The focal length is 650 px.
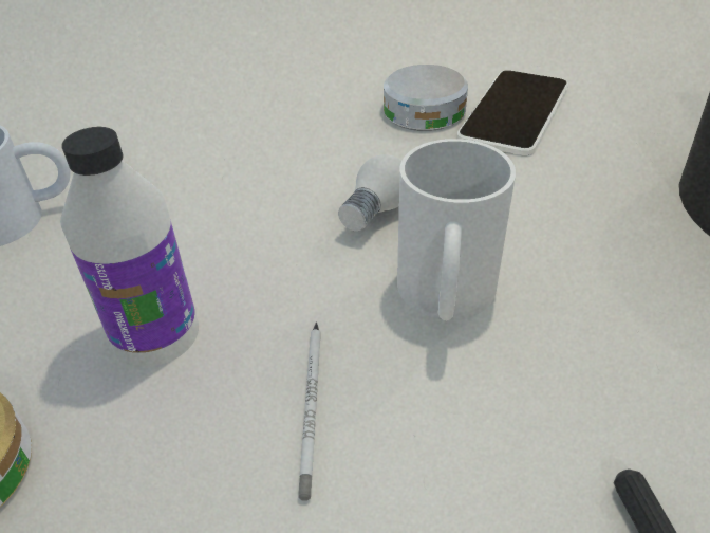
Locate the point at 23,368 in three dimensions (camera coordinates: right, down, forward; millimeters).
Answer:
(-227, 70, 436)

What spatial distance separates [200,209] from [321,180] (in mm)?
113

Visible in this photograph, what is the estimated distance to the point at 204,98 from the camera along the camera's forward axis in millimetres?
720

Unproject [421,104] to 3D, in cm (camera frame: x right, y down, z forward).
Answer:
(6.4, -15.7, 63.0)

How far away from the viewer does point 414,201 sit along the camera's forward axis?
0.408 meters

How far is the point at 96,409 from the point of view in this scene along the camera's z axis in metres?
0.409

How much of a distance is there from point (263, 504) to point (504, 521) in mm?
131

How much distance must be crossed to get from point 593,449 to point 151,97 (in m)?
0.586

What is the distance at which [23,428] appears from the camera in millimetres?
380

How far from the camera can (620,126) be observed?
0.648 metres

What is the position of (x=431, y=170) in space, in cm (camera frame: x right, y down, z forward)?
(5.4, -6.7, 45.7)

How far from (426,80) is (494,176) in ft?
0.819

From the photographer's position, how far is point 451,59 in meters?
0.772

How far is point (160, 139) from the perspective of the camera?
65.8 cm

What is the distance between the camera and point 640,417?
39.8cm

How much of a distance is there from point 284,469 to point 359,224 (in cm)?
20.8

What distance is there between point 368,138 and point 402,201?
0.781ft

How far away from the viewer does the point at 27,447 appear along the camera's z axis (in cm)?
37.8
